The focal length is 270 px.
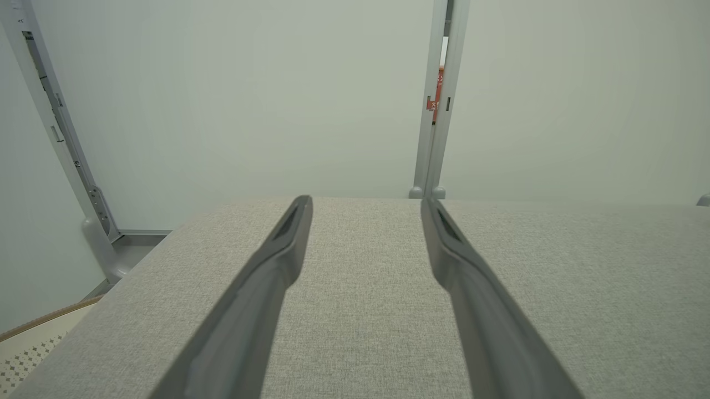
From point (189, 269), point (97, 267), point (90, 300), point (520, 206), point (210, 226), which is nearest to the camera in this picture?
point (189, 269)

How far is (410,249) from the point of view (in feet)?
1.093

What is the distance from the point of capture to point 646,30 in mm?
631

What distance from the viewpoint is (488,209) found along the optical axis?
44.1 centimetres

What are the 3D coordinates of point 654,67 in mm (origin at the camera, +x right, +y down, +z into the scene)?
(789, -328, 668)

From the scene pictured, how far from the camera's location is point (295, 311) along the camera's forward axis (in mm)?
255

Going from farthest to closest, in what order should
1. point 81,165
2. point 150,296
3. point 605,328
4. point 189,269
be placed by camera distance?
point 81,165 → point 189,269 → point 150,296 → point 605,328

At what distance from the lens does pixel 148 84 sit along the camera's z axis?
672 millimetres

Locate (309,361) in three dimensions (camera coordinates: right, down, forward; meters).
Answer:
(-0.037, 0.136, 0.214)

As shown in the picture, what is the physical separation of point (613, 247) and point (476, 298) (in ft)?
1.356

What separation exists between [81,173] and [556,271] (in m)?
1.144

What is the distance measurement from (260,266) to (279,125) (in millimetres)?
707

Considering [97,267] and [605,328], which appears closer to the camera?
[605,328]

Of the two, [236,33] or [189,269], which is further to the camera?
[236,33]

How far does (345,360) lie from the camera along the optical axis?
21.5cm

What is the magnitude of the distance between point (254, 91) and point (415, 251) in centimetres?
58.9

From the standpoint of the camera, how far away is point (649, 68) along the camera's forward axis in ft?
2.195

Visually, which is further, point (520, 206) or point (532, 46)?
point (532, 46)

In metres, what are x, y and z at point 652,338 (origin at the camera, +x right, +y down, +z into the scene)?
(0.265, 0.131, 0.225)

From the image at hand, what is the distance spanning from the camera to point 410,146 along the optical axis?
76.0 cm

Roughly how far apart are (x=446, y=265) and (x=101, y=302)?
38.2cm

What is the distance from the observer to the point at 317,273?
0.299 m

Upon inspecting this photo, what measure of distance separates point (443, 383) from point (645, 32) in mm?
961
